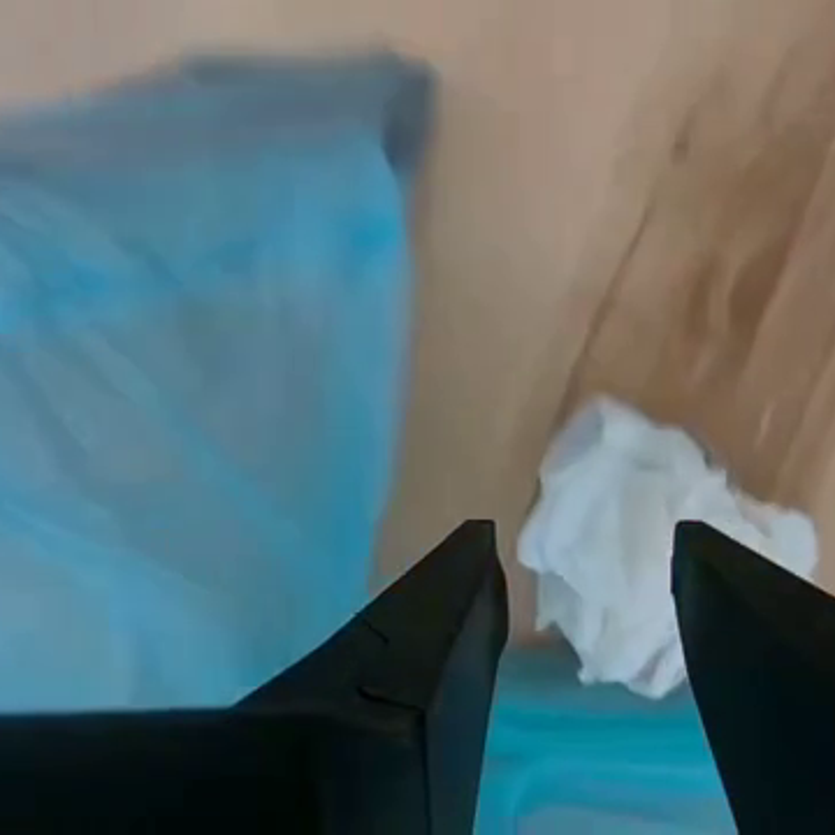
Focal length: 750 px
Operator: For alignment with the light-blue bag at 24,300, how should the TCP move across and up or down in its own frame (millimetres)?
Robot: 113mm to the left, 28mm up
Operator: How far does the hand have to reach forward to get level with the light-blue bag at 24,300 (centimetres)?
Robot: ~5.6cm
